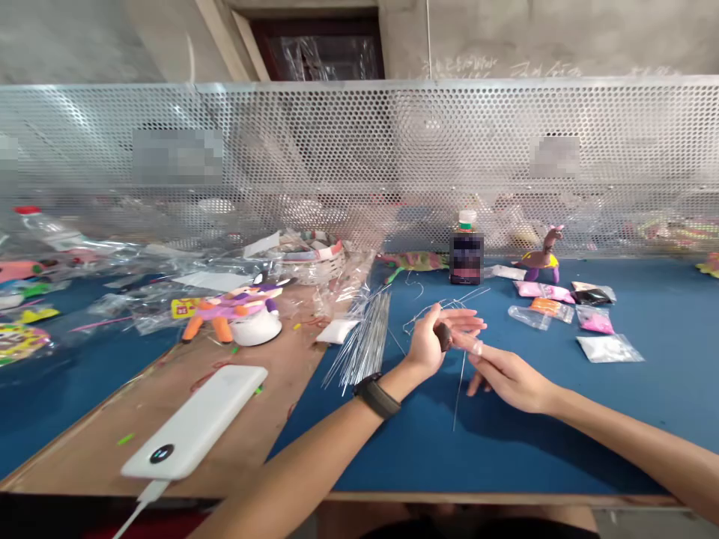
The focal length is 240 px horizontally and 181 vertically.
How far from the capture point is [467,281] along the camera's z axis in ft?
1.827

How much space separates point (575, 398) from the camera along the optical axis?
0.227m

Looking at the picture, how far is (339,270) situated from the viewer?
68.7 cm

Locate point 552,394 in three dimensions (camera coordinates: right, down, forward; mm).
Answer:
(222, 198, 235)

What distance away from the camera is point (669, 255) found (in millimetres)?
476

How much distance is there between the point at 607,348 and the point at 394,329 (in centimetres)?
37.7

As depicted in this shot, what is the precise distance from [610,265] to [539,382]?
1.867 ft

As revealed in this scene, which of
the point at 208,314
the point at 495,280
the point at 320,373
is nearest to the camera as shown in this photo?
the point at 320,373

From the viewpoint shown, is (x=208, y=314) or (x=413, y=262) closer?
(x=208, y=314)

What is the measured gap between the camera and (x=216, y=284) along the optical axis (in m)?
0.617

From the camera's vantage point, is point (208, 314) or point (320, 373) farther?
point (208, 314)

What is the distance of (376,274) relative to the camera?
2.172 feet

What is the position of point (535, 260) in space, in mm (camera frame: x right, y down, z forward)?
(408, -28, 485)

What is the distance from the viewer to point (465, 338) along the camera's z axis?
0.315 metres

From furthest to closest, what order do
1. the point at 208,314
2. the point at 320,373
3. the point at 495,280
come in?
1. the point at 495,280
2. the point at 208,314
3. the point at 320,373

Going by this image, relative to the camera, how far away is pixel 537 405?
23.8 cm

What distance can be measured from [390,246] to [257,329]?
43.2 cm

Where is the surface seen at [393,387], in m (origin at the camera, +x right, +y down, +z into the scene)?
(0.043, 0.195, 0.308)

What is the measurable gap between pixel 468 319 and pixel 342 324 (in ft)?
0.776

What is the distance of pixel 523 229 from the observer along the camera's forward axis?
2.191 feet

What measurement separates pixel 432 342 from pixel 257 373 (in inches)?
11.13

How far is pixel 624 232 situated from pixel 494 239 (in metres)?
0.438
